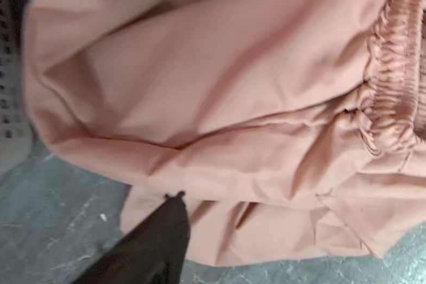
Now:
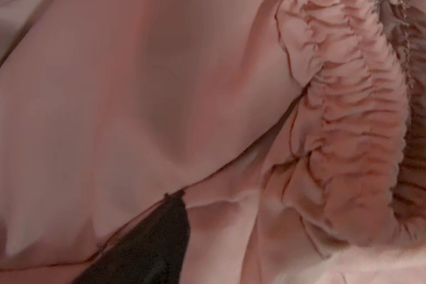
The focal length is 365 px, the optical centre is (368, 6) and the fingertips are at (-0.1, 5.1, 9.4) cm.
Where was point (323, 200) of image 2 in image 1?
[370, 128]
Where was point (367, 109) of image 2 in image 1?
[401, 94]
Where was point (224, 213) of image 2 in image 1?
[301, 130]
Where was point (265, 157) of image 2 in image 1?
[335, 107]
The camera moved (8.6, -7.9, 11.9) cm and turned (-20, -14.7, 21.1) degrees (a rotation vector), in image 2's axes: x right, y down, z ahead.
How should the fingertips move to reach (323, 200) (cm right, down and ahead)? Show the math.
Same point in image 1: (370, 128)
Lens distortion: small
Without the rotation = (370, 128) rotated by (20, 14.7, -21.1) degrees = (483, -25)
Shift in y = -25 - 200 = -225 px
Pixels from centre = -25 - 6 = -31 px
Depth = (focal length * move down - pixels from centre * move ahead) / shift = (365 * (-7.9) - (-31) * 11.9) / (-225) = (-2883.5 - (-368.9)) / (-225) = -2514.6 / (-225) = 11.2 cm
Right of the camera ~ -1.4 cm
Down from the camera ~ 5.6 cm
Offset = (right, down, depth) - fingertips = (-1.4, 5.6, 11.2) - (-0.1, 5.1, 9.4) = (-1.3, 0.5, 1.8) cm
If I closed now, would that point be between the fingertips? maybe
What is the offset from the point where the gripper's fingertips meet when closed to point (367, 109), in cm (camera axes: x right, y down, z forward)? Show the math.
Same point in image 1: (401, 94)
Lens distortion: small
Without the rotation = (401, 94) rotated by (20, 14.7, -21.1) degrees = (505, -68)
Shift in y = -68 - 109 = -177 px
Pixels from centre = -68 - 6 = -74 px
Depth = (focal length * move down - pixels from centre * move ahead) / shift = (365 * (-7.9) - (-74) * 11.9) / (-177) = (-2883.5 - (-880.6)) / (-177) = -2002.9 / (-177) = 11.3 cm
Right of the camera ~ 0.0 cm
Down from the camera ~ 3.0 cm
Offset = (right, down, depth) - fingertips = (0.0, 3.0, 11.3) - (-0.1, 5.1, 9.4) = (0.1, -2.1, 1.9) cm
If I closed now, would that point be between the fingertips? no
